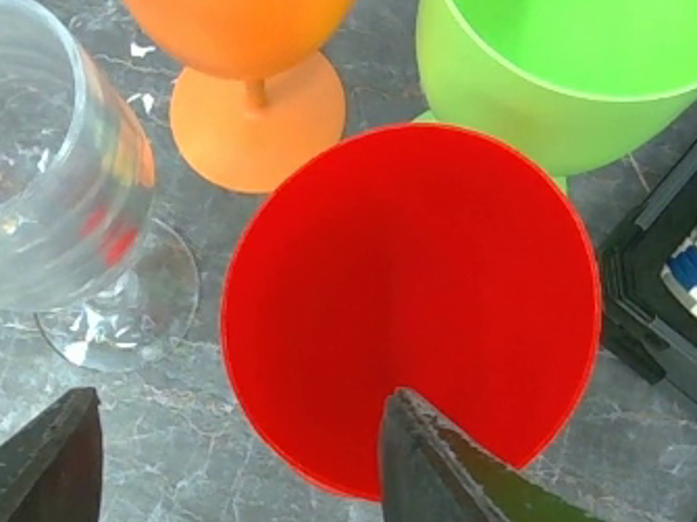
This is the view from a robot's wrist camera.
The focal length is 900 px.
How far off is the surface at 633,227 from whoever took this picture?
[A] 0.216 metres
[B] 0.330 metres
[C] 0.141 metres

B

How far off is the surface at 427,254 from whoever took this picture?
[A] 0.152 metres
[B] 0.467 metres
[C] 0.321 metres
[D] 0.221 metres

D

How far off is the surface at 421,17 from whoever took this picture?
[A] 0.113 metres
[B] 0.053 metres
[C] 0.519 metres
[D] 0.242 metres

D

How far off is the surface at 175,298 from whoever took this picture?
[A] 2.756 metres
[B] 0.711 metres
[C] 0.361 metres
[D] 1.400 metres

C

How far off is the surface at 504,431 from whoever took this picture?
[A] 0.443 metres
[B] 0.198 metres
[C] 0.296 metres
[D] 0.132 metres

B

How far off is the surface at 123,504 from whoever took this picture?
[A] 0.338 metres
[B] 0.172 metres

A

